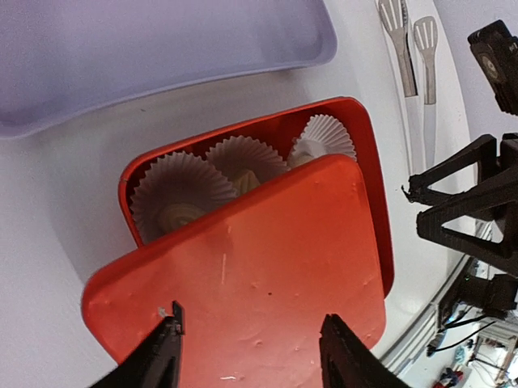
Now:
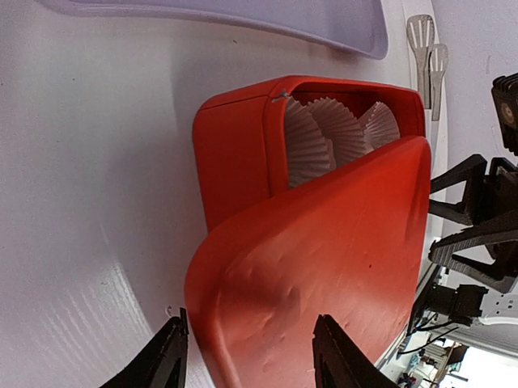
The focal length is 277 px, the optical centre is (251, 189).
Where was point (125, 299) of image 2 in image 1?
hidden
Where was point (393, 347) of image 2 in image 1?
[419, 347]
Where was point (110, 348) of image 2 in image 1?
[93, 347]
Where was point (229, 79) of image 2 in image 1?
[142, 145]
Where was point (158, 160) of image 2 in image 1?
[98, 219]
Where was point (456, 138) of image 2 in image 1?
[475, 113]
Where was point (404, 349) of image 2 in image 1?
[438, 346]
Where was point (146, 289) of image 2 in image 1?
hidden
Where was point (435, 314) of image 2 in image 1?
[470, 307]
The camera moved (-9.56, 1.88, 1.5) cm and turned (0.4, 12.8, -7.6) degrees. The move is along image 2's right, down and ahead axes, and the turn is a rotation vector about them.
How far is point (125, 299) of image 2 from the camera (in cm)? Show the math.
In image 1: hidden, so can't triangulate
Estimated depth ≈ 12.1 cm
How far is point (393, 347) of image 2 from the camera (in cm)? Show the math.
In image 1: (419, 347)
Lens distortion: too large to triangulate
Estimated depth ≈ 41.5 cm
